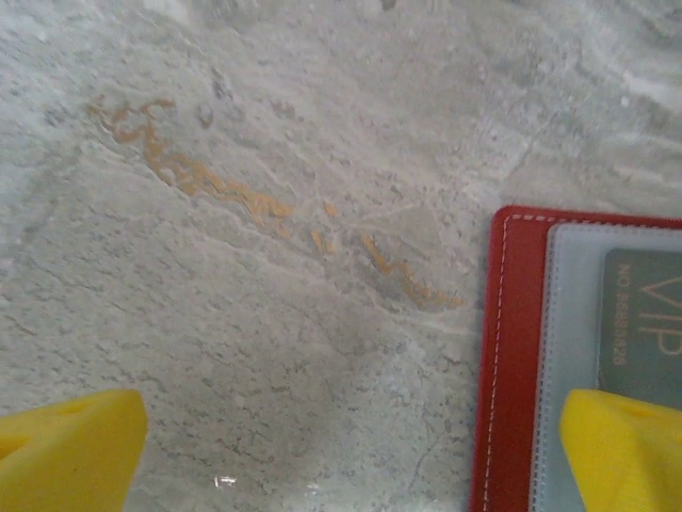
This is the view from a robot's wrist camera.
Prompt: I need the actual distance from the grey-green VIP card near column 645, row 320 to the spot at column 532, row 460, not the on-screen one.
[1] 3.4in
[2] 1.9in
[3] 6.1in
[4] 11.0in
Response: [2] 1.9in

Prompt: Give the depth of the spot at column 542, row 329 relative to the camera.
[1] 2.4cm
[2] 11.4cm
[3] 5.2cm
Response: [2] 11.4cm

